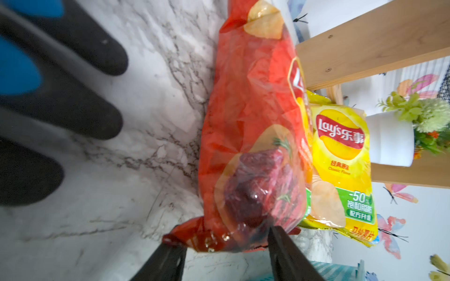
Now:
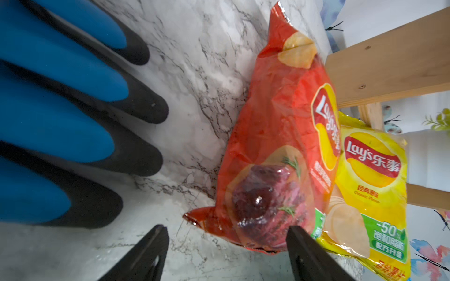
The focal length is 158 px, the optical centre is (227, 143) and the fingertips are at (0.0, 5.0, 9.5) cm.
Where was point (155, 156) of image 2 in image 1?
[112, 111]
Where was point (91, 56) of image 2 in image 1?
out of view
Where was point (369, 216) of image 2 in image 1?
[342, 188]
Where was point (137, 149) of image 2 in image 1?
[82, 93]
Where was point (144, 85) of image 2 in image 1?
[90, 17]
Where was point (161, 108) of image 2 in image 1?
[116, 51]
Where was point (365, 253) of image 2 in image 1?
[342, 223]
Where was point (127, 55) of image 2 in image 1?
out of view
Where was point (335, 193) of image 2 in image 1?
[313, 171]
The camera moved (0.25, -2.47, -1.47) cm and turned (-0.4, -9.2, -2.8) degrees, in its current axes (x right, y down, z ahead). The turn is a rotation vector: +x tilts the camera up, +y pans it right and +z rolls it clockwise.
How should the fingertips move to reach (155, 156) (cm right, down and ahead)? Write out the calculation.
In image 1: (112, 111)
Lens distortion: small
With the camera's turn undone = (112, 111) rotated by (0.4, 9.2, 2.8) degrees = (148, 108)
Shift in y = 108 - 156 = -48 px
Pixels from centre = 108 - 143 = -35 px
Depth = (focal length · move down - pixels from centre · move ahead) / shift = (158 · (-2.47) - (-35) · (-1.47)) / (-48) = (-390.26 - 51.45) / (-48) = -441.71 / (-48) = 9.2 cm
Right of the camera = (x - centre x) · depth / focal length = (155 - 227) · 9.2 / 158 = -4.2 cm
Down from the camera = (y - centre y) · depth / focal length = (156 - 143) · 9.2 / 158 = 0.8 cm
Offset = (right, down, depth) - fingertips = (-4.2, 0.8, 9.2) - (0.0, 5.0, 9.5) = (-4.2, -4.2, -0.3) cm
Between the fingers? no
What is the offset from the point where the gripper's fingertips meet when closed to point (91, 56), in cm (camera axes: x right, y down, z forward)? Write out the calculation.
In image 1: out of view, so can't triangulate
Depth ≈ 7.6 cm
Right of the camera ≈ -6.5 cm
Down from the camera ≈ -3.9 cm
Offset = (right, down, depth) - fingertips = (-6.5, -3.9, 7.6) - (0.0, 5.0, 9.5) = (-6.5, -8.9, -1.9) cm
Between the fingers? no
